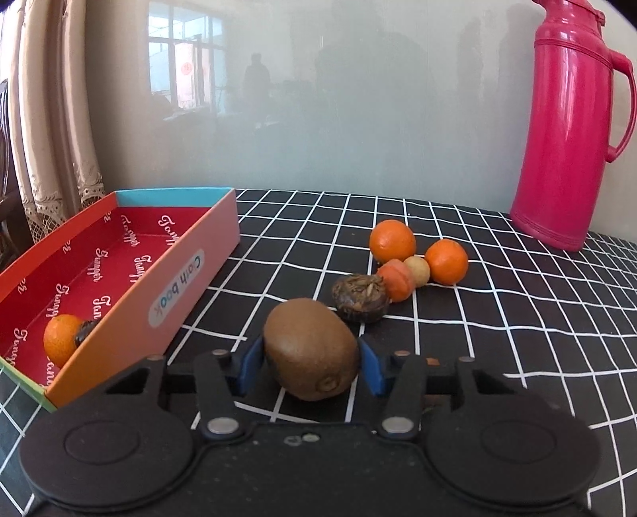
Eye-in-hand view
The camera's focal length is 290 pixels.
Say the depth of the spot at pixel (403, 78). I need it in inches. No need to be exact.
14 in.

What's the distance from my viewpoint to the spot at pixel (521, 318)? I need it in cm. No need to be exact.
20 cm.

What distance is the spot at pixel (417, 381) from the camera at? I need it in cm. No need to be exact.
7 cm.

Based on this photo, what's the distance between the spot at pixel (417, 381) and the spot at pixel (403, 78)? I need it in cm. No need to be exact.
42 cm.

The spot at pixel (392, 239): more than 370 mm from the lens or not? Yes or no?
No.

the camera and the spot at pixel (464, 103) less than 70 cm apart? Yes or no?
Yes.

